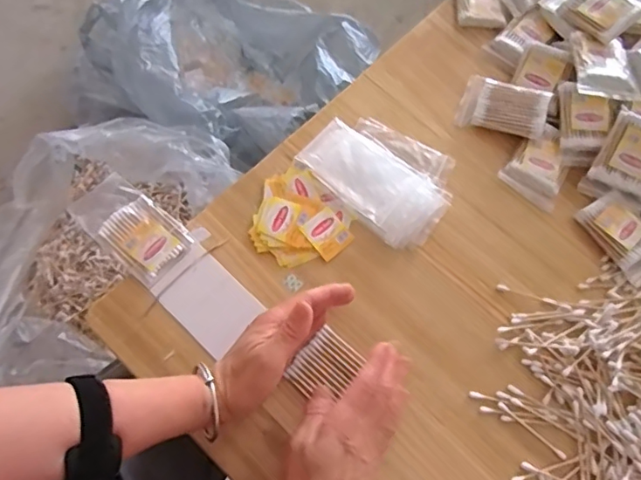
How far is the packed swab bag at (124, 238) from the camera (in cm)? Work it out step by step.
Opposite edges: (89, 190), (179, 274)
True span ≈ 11.4 cm
Span in pixels = sqrt((179 - 89)^2 + (274 - 190)^2) = 123 px
Focal length ≈ 540 px
Depth = focal length * true span / span in pixels = 540 * 11.4 / 123 = 50.0 cm
